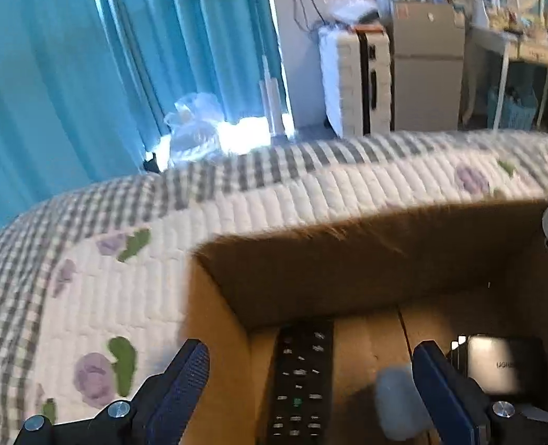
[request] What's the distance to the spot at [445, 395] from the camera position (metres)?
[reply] About 0.073 metres
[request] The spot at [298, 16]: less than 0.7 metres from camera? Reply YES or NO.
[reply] NO
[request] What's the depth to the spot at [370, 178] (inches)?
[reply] About 12.1 inches
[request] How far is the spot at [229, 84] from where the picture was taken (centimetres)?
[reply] About 184.2 centimetres
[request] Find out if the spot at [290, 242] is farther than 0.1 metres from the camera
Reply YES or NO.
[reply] YES
